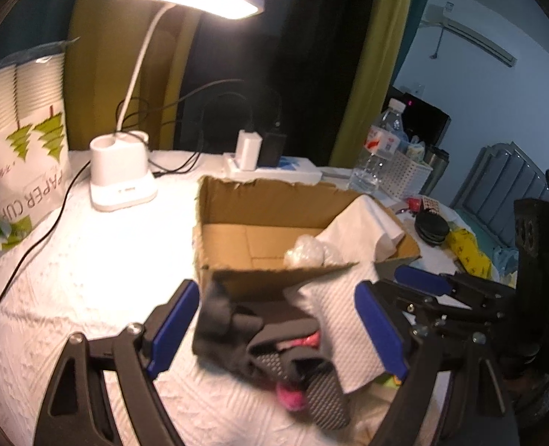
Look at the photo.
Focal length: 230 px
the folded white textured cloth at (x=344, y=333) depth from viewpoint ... 16.5 centimetres
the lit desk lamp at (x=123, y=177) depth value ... 27.1 centimetres
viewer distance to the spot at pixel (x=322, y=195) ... 30.6 centimetres
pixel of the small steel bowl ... not in view
